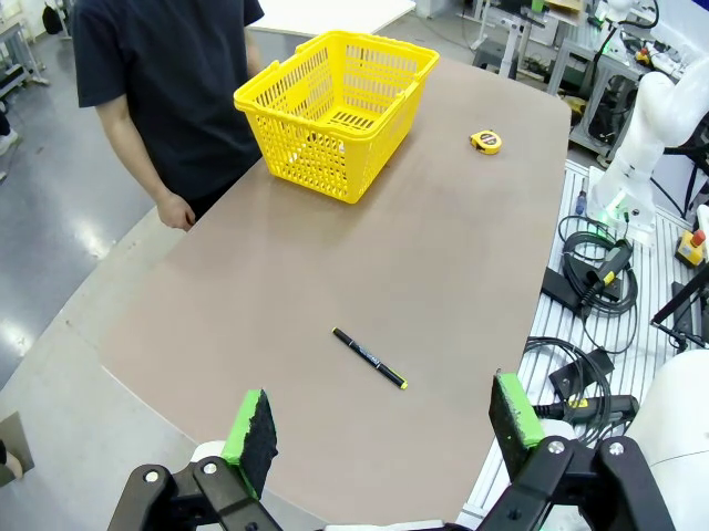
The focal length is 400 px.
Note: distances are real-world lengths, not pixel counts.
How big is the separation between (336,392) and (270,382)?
0.302 feet

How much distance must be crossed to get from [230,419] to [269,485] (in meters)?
0.105

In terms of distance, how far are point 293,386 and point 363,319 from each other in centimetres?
14.6

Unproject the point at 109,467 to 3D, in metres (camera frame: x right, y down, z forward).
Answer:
(-0.921, 0.751, 1.188)

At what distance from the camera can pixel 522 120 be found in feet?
3.014

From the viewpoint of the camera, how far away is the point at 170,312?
59.1 cm

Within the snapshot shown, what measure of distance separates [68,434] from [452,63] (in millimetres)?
1953

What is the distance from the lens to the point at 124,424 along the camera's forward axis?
50.88 inches

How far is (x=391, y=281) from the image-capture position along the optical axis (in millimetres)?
634

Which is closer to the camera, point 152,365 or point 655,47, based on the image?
point 152,365

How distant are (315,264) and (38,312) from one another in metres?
1.789

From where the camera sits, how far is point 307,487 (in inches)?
17.99

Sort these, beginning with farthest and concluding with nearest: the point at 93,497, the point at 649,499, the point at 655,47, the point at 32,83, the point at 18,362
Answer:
the point at 32,83 → the point at 655,47 → the point at 18,362 → the point at 93,497 → the point at 649,499

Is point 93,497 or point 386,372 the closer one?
point 386,372

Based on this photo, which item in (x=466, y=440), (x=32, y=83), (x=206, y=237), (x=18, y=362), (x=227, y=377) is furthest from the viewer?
(x=32, y=83)

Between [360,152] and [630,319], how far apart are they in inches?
28.03

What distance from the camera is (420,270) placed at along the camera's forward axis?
0.648m

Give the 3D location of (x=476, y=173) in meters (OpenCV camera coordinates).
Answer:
(0.257, -0.199, 0.790)

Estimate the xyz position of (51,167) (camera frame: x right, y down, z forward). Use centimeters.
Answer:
(-211.5, -71.3, 219.1)

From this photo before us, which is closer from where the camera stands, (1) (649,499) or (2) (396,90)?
(1) (649,499)

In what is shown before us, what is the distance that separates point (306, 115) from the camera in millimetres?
802

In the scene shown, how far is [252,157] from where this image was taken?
3.207ft

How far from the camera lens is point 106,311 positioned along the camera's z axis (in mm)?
1568
